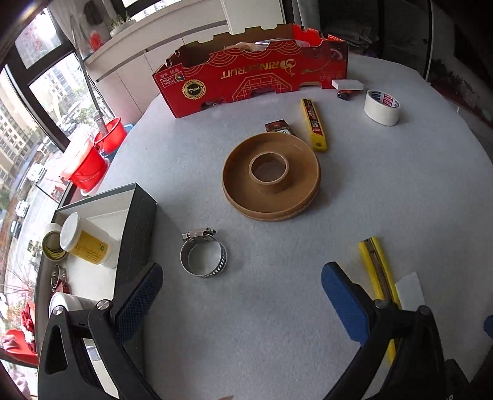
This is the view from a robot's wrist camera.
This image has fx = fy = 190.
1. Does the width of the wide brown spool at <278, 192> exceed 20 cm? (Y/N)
N
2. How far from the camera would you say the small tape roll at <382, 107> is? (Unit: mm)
160
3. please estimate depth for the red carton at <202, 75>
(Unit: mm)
210
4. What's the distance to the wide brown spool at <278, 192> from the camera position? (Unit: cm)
14.9
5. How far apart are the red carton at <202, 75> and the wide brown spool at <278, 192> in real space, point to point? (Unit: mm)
200
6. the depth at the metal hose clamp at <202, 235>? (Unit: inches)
5.8
